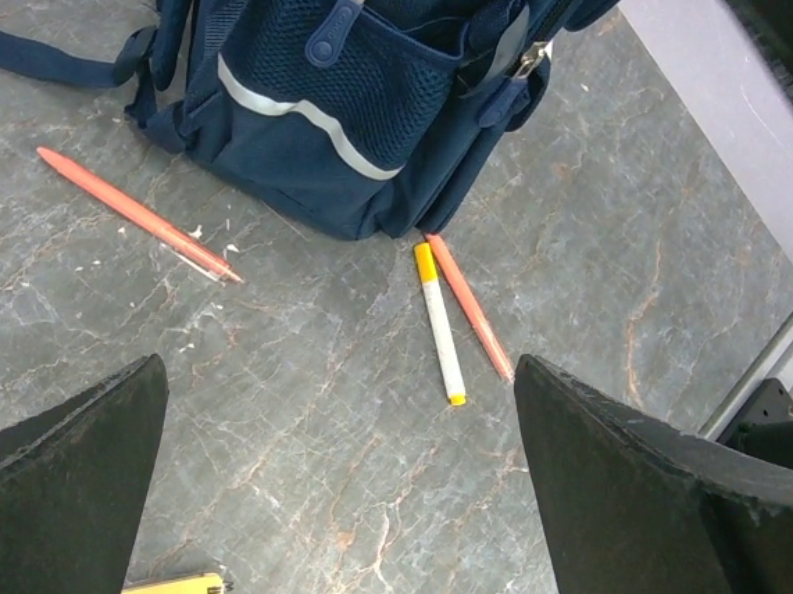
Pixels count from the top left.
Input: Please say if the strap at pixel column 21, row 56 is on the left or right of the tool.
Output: left
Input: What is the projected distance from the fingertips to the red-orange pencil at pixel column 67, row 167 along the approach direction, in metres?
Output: 0.211
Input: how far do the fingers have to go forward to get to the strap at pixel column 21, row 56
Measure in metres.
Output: 0.279
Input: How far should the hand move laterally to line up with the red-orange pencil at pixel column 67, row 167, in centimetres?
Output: 16.8 left
